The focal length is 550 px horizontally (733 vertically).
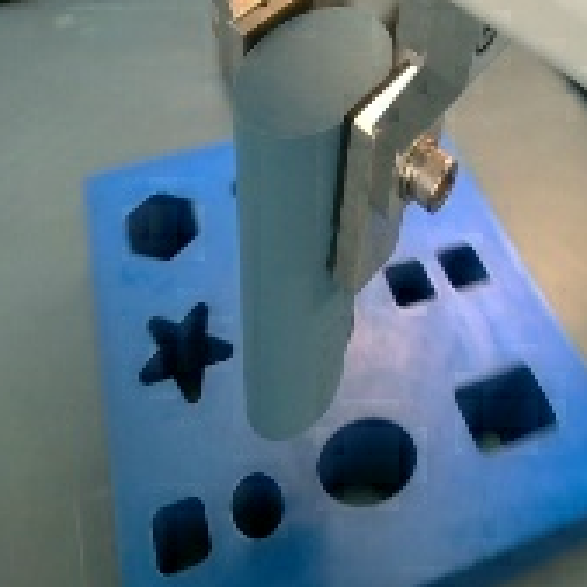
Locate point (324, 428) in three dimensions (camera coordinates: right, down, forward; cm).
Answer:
(1.4, 4.7, 24.8)

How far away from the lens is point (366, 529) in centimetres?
22.5

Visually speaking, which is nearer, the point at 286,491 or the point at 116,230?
the point at 286,491

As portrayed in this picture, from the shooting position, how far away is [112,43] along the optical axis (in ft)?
1.621

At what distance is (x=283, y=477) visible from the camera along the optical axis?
0.235m

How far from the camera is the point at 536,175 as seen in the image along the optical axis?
41.9 centimetres

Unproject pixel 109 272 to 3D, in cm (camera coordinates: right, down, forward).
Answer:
(-9.9, -0.8, 29.1)

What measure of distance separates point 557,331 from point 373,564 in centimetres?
13.8

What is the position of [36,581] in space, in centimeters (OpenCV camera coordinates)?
(-12.5, 10.6, 25.7)

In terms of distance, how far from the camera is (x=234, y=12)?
0.126m

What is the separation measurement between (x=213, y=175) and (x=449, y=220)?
0.142m

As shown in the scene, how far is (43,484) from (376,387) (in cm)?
18.0

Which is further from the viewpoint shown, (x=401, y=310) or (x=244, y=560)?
(x=401, y=310)

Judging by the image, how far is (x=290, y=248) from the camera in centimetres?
13.0

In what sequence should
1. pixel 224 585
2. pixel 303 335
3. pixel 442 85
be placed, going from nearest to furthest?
pixel 442 85
pixel 303 335
pixel 224 585

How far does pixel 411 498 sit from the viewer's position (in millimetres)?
233

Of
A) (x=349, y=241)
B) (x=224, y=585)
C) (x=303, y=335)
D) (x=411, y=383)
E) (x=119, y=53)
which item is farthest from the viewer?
(x=119, y=53)

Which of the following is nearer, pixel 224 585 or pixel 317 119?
pixel 317 119

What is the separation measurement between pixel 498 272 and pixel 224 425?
162 millimetres

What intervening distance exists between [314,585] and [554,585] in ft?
0.436

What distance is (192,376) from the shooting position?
0.295 m

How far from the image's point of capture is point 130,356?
0.867 feet
